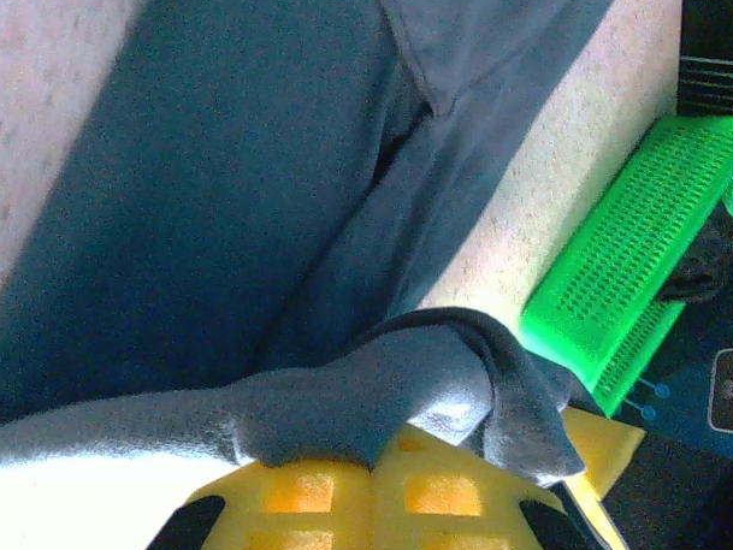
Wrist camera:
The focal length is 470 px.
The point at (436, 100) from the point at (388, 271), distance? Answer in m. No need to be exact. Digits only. 0.09
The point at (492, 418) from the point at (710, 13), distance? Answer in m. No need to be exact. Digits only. 0.50
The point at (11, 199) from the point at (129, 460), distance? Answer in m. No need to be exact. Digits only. 0.09
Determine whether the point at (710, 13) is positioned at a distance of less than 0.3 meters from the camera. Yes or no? No.
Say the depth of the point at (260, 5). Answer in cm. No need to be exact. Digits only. 16
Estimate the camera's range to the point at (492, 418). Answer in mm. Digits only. 136
